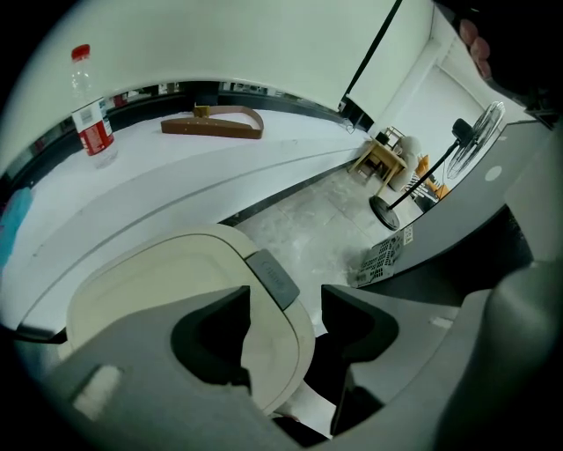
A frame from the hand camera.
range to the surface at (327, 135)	58.5cm
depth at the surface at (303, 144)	45.0cm
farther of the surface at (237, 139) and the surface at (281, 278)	The surface at (237, 139)
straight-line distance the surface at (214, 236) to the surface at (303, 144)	46.3cm
